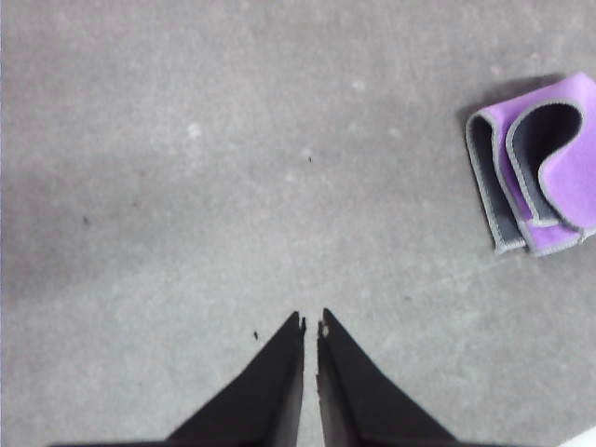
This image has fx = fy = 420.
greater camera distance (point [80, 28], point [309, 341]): Point [80, 28].
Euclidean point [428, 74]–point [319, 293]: 19.6 cm.
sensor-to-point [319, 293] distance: 29.2 cm.
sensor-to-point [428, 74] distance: 34.1 cm.
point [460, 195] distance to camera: 33.6 cm.
